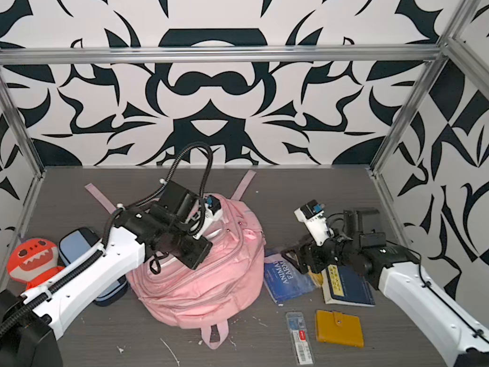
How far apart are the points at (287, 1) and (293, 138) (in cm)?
44.1
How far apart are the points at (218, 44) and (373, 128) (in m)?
0.59
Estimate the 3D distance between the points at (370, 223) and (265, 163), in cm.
65.5
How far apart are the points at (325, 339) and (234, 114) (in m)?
0.69
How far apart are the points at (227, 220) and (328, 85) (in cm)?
50.3
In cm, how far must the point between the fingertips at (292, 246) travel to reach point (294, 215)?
10.4
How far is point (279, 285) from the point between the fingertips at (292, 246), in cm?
14.3
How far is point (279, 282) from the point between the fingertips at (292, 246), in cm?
14.4
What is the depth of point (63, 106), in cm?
110.0
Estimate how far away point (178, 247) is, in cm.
68.4
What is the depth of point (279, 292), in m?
0.94
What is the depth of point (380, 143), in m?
1.22
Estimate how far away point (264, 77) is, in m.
1.04
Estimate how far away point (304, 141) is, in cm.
121.6
